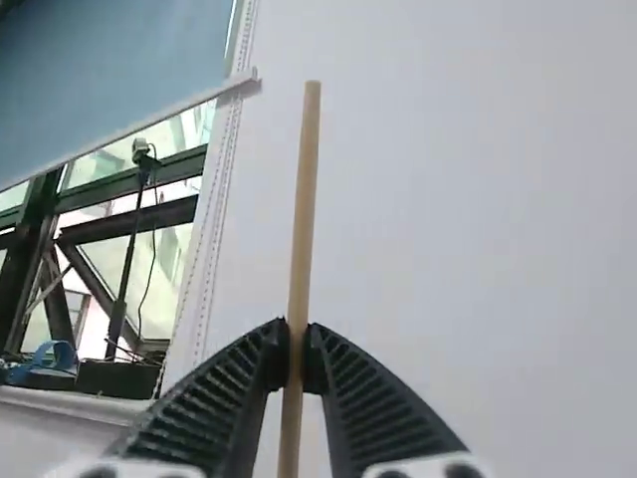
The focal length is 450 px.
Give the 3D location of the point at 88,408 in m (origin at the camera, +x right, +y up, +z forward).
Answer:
(-0.315, -0.243, 0.634)

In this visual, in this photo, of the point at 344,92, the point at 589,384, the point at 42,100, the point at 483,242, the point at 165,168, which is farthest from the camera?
the point at 42,100

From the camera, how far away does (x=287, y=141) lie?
2.060 feet

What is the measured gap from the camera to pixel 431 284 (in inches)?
17.47

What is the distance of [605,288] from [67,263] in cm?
121.8

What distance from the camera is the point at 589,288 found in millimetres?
373

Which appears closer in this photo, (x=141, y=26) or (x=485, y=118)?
(x=485, y=118)

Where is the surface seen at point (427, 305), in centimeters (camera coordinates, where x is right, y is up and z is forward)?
(11.0, -6.8, 43.8)

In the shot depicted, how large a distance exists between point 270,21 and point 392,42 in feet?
0.85

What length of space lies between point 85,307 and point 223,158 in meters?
0.66

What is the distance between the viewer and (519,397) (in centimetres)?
37.1

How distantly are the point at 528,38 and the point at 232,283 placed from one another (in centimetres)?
44.3

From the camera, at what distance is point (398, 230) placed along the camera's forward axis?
48.5cm

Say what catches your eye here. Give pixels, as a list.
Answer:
- wooden chopstick (301, 199)

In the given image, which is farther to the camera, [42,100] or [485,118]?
[42,100]

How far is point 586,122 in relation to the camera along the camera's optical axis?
1.395ft

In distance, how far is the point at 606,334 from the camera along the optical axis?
0.36m

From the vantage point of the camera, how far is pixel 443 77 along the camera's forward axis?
53.1 cm
